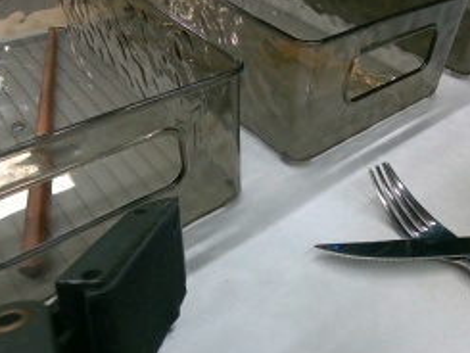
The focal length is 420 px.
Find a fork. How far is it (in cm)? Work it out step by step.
Position in the image: (415, 221)
Endpoints: (369, 171), (431, 239)
Apparent size = √((431 − 369)² + (239 − 171)²) = 92 px
Physical size ≈ 4.9 cm
Depth = focal length × physical size / apparent size = 420 × 4.9 / 92 = 22.4 cm
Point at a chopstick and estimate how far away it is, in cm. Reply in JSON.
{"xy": [35, 229], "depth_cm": 18.6}
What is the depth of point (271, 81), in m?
0.224
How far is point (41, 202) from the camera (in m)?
0.200
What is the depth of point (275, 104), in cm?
23.1
